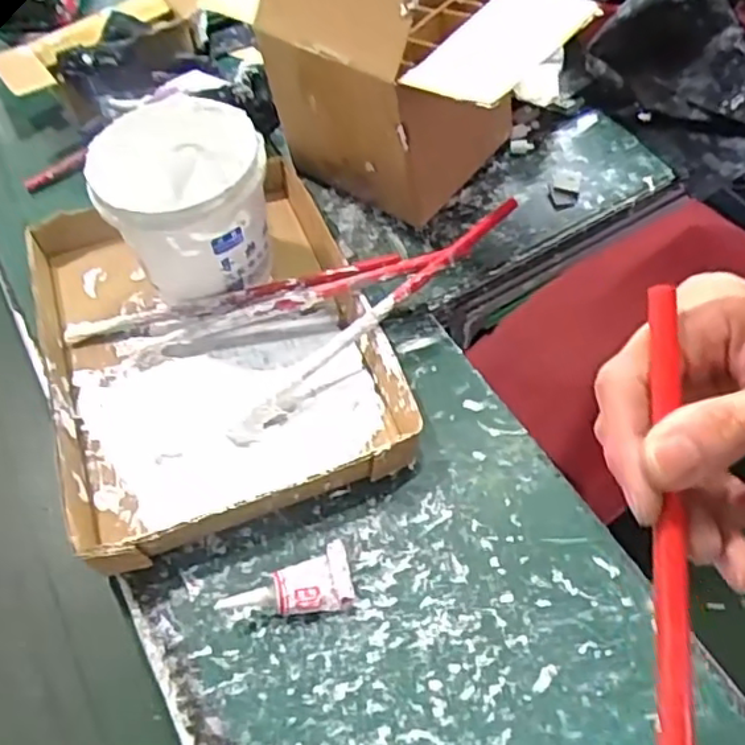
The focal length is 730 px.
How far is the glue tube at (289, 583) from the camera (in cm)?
45.0
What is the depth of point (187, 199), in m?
0.502
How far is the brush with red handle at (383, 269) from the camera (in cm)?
53.2
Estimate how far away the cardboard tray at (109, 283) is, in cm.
54.6
